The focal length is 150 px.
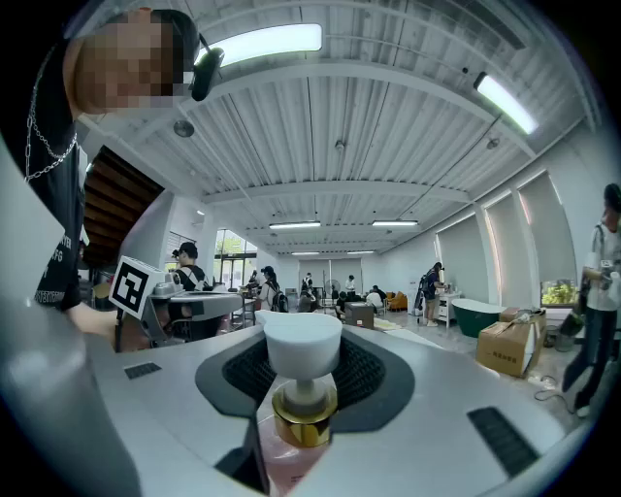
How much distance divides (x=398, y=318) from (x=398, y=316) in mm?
256

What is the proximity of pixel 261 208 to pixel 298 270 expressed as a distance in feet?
11.460

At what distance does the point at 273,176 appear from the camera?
7.030 ft

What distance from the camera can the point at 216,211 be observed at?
272.6cm

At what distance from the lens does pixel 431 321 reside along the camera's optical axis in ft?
9.726

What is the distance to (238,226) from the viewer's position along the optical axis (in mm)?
3727

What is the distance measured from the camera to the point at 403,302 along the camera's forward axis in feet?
16.694

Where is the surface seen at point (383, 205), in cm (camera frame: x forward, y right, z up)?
(305.5, 170.5, 106.5)

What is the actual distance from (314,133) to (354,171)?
2.992 feet

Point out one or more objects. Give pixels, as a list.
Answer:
- bottle (299, 408)

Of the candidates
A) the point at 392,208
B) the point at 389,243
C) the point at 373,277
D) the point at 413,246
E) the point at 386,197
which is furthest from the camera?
the point at 373,277

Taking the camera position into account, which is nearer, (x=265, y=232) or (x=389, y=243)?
(x=265, y=232)

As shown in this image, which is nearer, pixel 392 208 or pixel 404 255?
pixel 392 208

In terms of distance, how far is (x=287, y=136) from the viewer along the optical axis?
145.0 centimetres

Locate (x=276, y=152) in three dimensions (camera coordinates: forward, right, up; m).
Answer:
(1.690, -0.436, 1.304)

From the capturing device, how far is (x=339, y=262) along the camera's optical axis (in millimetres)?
6222

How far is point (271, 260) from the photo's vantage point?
19.742 feet

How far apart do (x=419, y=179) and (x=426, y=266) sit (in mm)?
3144
